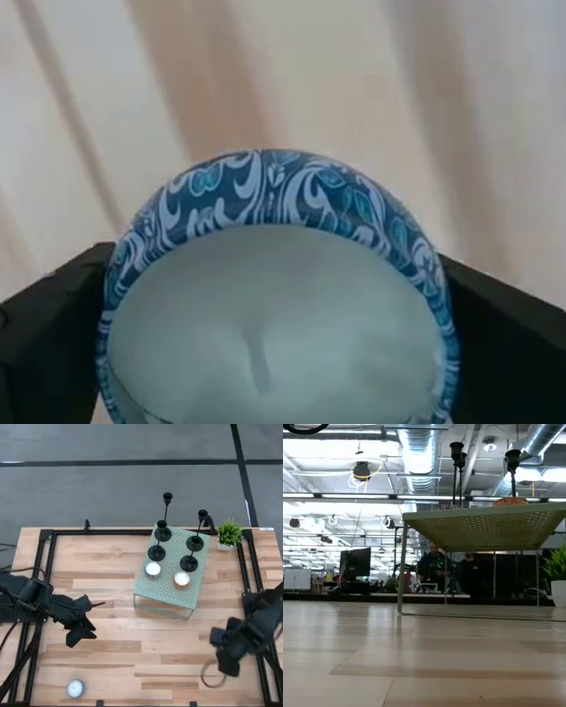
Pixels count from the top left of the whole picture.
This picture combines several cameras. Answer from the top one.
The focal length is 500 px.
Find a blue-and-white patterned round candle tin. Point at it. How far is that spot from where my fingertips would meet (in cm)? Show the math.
Where the fingertips would meet: at (268, 266), depth ≈ 10.9 cm
Blue-and-white patterned round candle tin: at (272, 308), depth ≈ 8.6 cm
Forward = object depth - fingertip depth = 8.6 - 10.9 = -2.3 cm
Right of the fingertips ≈ -0.1 cm
Down from the fingertips ≈ 0.3 cm
Straight-line distance = sqrt(forward^2 + right^2 + down^2) = sqrt((-2.3)^2 + (-0.1)^2 + 0.3^2) = 2.3 cm
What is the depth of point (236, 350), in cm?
8.9
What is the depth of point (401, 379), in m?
0.086
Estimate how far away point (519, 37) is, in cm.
17.2
